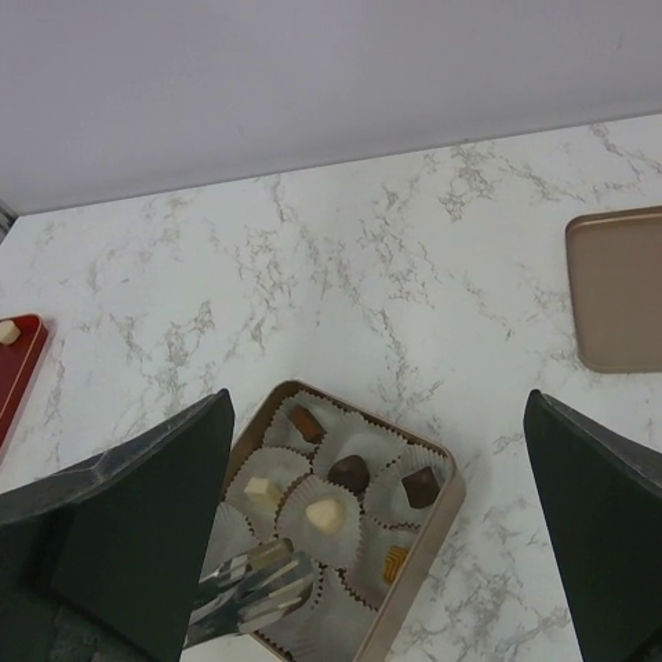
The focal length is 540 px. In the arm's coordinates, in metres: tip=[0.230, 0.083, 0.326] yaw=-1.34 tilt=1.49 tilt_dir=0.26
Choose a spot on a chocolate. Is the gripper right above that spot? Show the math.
Chocolate: pixel (349, 472)
Spot straight below the gripper: (495, 598)
Error right in the picture ≈ -0.108 m
Error up in the picture ≈ 0.099 m
Picture right, in the arm's axes = (cos(yaw), sin(yaw)) = (cos(-1.34), sin(-1.34)) = (0.229, -0.973)
Picture up, in the arm's axes = (-sin(yaw), cos(yaw)) = (0.973, 0.229)
Move = error right × picture right + error up × picture up = -0.108 × (0.229, -0.973) + 0.099 × (0.973, 0.229) = (0.072, 0.128) m
New position = tip + move = (0.230, 0.083) + (0.072, 0.128) = (0.302, 0.211) m
Distance to move = √(0.072² + 0.128²) = 0.147 m
Lined up (within 0.02 m)? 0.147 ≥ 0.02, so no
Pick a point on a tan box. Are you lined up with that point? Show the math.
Tan box: pixel (399, 600)
Spot straight below the gripper: (495, 598)
Error right in the picture ≈ -0.064 m
Error up in the picture ≈ -0.003 m
Picture right, in the arm's axes = (cos(yaw), sin(yaw)) = (cos(-1.34), sin(-1.34)) = (0.229, -0.973)
Picture up, in the arm's axes = (-sin(yaw), cos(yaw)) = (0.973, 0.229)
Move = error right × picture right + error up × picture up = -0.064 × (0.229, -0.973) + (-0.003) × (0.973, 0.229) = (-0.018, 0.062) m
New position = tip + move = (0.230, 0.083) + (-0.018, 0.062) = (0.212, 0.145) m
Distance to move = √((-0.018)² + 0.062²) = 0.065 m
Lined up (within 0.02 m)? 0.065 ≥ 0.02, so no
